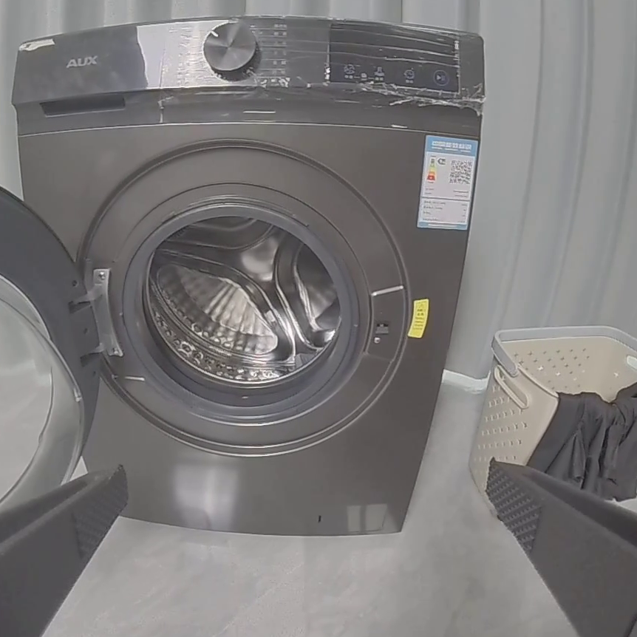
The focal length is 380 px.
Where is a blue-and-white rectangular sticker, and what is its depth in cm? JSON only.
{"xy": [449, 158], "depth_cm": 42.6}
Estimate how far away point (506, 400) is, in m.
0.663
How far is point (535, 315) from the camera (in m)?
1.095
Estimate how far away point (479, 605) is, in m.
0.499
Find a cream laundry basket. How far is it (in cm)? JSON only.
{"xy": [543, 363], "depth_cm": 77.9}
